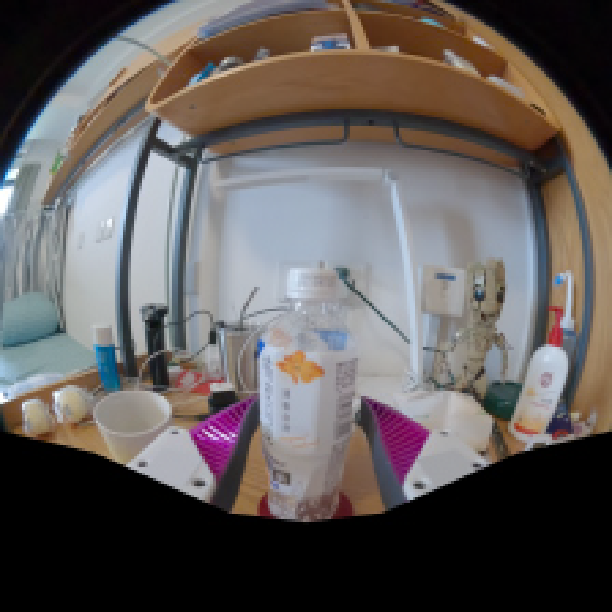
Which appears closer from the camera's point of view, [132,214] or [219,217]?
[132,214]

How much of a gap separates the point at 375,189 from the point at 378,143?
11.9 centimetres

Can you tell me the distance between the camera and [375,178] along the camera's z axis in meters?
0.359

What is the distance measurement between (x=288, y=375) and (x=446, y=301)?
0.373 m

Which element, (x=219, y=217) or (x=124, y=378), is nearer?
(x=124, y=378)

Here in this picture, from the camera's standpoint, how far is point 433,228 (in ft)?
1.339

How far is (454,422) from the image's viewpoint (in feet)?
0.716

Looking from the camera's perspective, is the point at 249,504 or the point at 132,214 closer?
the point at 249,504

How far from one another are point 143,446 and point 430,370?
1.476ft

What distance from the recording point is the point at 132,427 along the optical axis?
0.602 ft

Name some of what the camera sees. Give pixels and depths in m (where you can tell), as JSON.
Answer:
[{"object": "white cup", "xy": [129, 419], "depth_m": 0.184}, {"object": "clear plastic water bottle", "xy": [307, 397]}, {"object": "wooden desk", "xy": [249, 484], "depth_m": 0.188}, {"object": "small blue bottle", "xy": [107, 359], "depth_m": 0.267}, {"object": "wooden shelf", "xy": [329, 88]}]

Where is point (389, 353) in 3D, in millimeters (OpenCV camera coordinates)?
(162, 98, 448)

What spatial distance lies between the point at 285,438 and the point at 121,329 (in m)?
0.407

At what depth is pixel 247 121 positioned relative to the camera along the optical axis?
1.117 ft

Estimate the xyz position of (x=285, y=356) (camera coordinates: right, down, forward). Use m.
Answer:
(-0.009, 0.022, 0.099)

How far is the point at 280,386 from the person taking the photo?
0.329 feet

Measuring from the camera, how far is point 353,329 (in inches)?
18.15

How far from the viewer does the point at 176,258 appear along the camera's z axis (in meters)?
0.496
